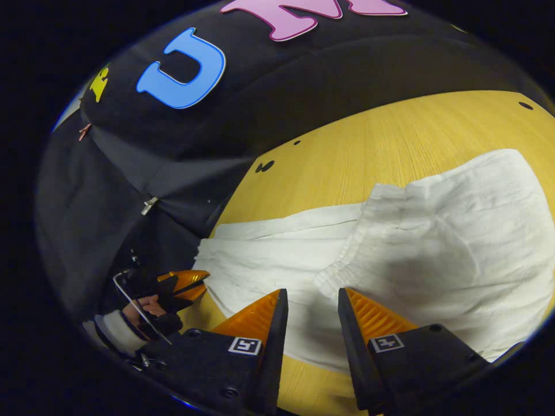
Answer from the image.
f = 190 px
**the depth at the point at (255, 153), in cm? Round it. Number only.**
69

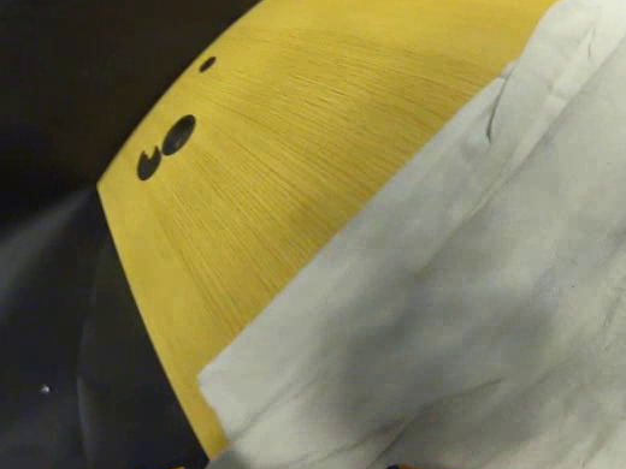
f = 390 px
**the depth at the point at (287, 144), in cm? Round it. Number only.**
27

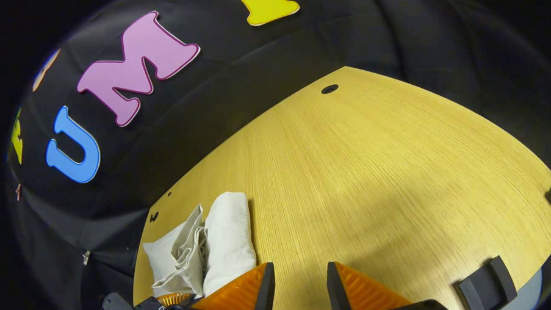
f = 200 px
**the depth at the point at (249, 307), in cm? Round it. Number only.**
7

